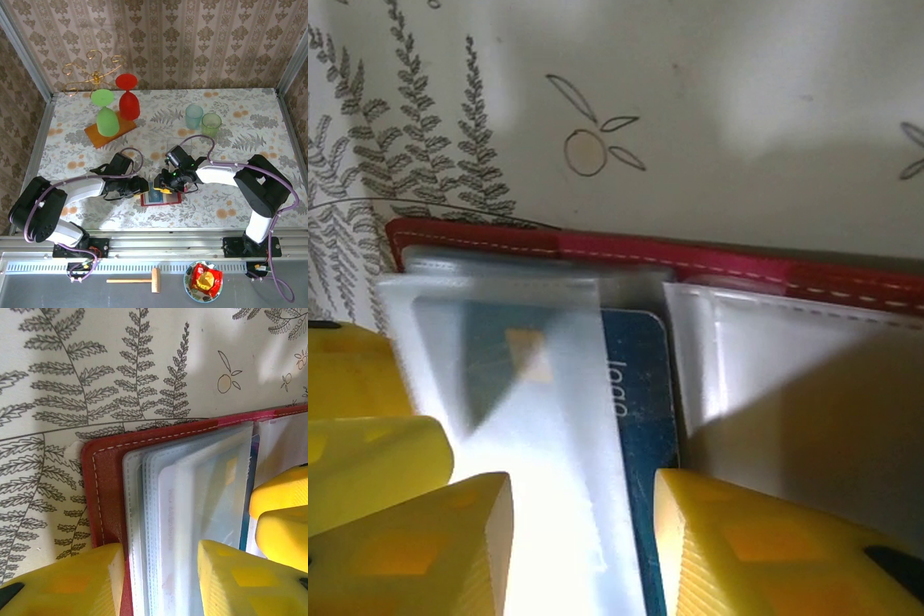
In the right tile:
Determine how far the end effector tips are from the blue card at (640, 418). (in centimeters) 1.7 cm
